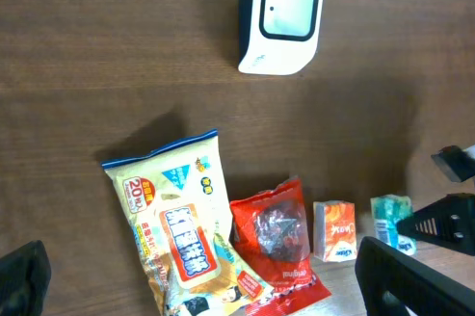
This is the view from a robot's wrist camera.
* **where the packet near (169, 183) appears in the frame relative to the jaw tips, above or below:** above
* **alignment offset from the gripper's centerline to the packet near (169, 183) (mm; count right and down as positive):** (-41, 120)
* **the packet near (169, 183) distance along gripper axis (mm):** 226
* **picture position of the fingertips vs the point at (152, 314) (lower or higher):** higher
